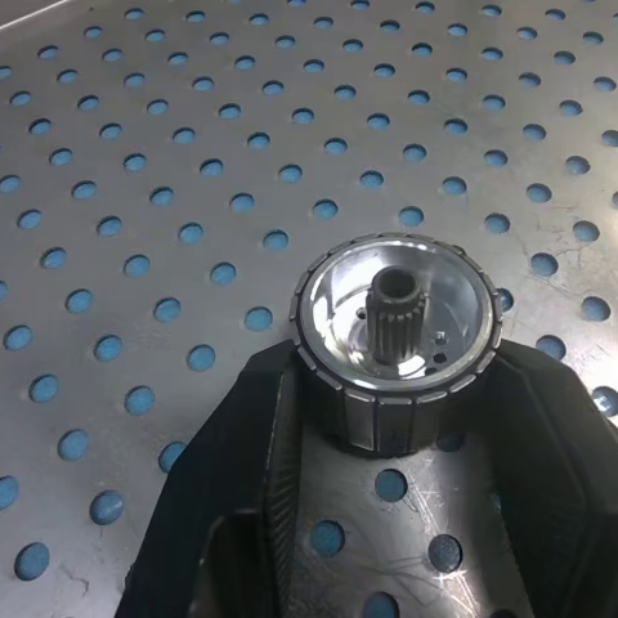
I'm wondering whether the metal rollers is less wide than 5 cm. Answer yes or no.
yes

